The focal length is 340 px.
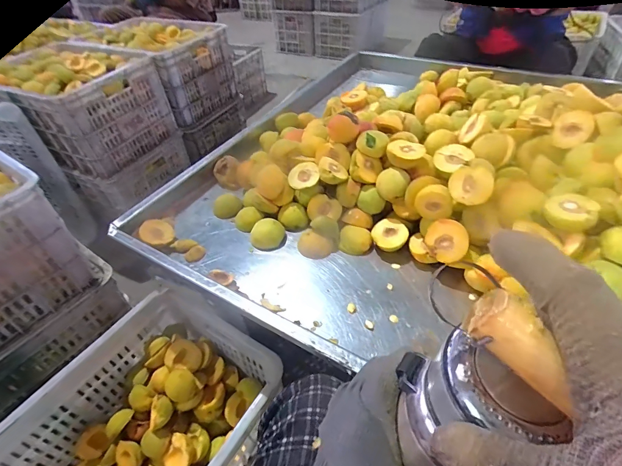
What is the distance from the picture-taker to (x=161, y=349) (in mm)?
727

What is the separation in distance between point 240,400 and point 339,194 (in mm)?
450

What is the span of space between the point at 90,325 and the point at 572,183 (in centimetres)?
97.8

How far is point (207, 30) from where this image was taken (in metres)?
1.23

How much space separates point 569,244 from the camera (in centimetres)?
44.2

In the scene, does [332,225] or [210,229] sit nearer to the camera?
[332,225]

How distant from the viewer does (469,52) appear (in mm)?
1238

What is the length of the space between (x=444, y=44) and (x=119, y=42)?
1.20 m

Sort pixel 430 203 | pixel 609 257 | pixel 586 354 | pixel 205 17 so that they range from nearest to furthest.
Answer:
pixel 586 354 → pixel 609 257 → pixel 430 203 → pixel 205 17

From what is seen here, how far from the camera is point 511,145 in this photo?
0.57 metres

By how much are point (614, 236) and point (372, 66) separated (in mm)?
1019

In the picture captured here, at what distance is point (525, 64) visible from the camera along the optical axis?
1.22 meters

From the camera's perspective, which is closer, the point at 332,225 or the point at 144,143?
the point at 332,225

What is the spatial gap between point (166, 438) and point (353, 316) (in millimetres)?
470

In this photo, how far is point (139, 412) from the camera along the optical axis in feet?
2.26

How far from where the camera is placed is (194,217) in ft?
2.37

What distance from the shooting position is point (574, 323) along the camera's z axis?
12.8 centimetres

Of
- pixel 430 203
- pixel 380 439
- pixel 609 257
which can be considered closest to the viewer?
pixel 380 439

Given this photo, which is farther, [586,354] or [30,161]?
[30,161]

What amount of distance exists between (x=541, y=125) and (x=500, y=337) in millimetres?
642

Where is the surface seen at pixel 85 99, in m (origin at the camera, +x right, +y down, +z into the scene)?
(-0.618, -0.366, 0.938)

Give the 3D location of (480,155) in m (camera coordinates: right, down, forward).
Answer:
(0.291, -0.133, 0.588)

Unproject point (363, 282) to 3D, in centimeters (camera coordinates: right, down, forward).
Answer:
(9.0, 8.6, 58.9)
